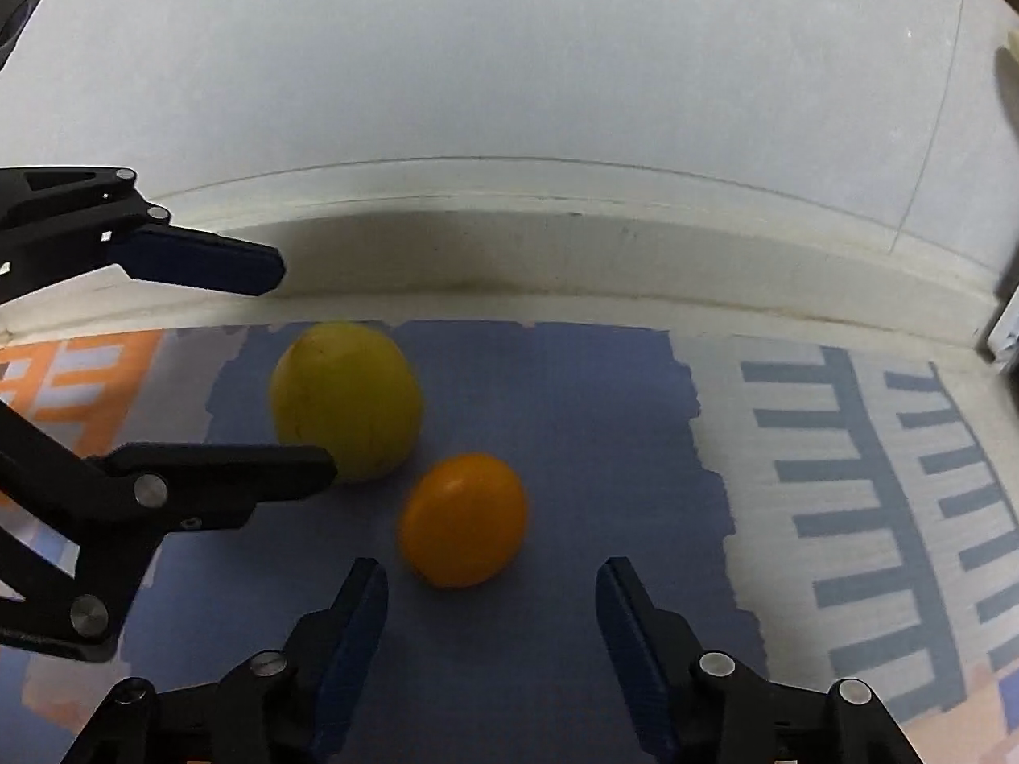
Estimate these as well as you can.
Ignoring horizontal offset, is the yellow-green round fruit located at (343, 387) down or up from the smaller orange located at (464, 518) in the frame? Answer in JSON.
=> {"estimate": "up"}
Does the yellow-green round fruit located at (343, 387) have to shift right or left so it's in the horizontal middle of the photo? Answer in JSON.
=> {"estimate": "right"}
Looking at this image, is the smaller orange located at (464, 518) too wide for a gripper whose fingers open to 1.5 cm? Answer in JSON.
=> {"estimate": true}
